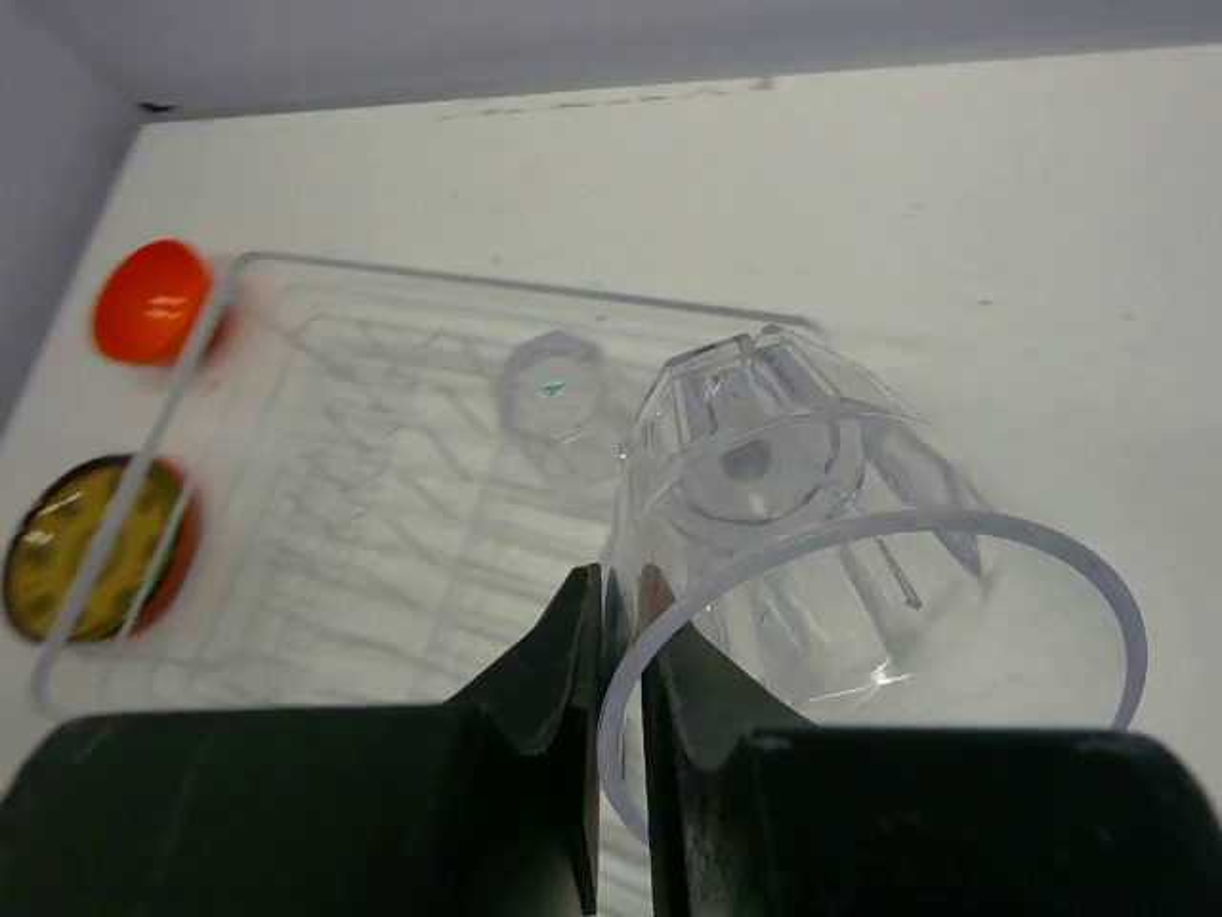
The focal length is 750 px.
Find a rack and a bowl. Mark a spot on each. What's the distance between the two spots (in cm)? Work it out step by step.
Rack: pixel (478, 287), depth ~ 58.6 cm
Bowl: pixel (153, 300), depth ~ 64.0 cm
Difference across the image ~ 29.2 cm
Depth difference = 64.0 - 58.6 = 5.4 cm
Total distance = sqrt(difference across the image**2 + depth difference**2) = sqrt(29.2**2 + 5.4**2) = 29.7 cm
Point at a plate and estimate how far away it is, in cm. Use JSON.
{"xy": [79, 543], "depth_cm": 58.8}
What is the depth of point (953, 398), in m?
0.45
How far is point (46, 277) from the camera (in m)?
0.73
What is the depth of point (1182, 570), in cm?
38.2
